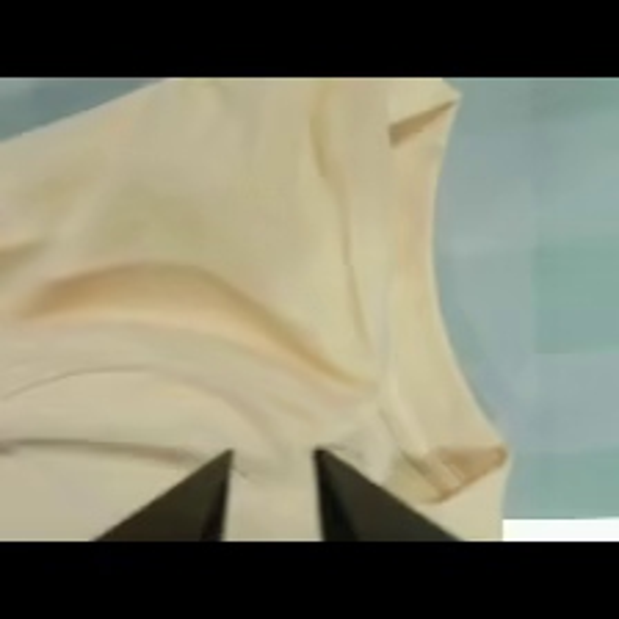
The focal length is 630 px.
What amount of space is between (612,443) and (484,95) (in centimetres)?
13.8

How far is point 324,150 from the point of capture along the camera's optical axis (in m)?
0.222

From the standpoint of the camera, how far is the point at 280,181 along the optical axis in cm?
22.5

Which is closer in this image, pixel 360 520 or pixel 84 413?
pixel 360 520

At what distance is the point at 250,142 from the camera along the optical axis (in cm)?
22.0

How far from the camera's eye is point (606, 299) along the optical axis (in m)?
0.224

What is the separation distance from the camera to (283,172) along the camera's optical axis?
22.4cm

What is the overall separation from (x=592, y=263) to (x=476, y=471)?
0.092 m

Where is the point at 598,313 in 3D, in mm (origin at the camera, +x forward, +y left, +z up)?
(226, -117, 11)

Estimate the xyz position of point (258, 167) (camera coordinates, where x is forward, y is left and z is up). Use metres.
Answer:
(0.224, 0.004, 0.062)

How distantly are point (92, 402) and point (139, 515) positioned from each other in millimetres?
135

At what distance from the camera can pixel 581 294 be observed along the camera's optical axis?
0.737 feet

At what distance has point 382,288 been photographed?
0.776 ft

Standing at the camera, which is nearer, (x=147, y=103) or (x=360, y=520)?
(x=360, y=520)

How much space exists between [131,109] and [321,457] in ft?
0.449

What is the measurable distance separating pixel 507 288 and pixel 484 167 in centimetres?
4.4

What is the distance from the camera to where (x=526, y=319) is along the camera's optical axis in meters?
0.231

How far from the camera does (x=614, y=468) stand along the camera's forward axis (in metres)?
0.247

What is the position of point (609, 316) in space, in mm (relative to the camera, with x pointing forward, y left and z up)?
(226, -121, 10)

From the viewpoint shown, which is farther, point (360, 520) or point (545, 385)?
point (545, 385)

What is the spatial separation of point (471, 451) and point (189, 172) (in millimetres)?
155
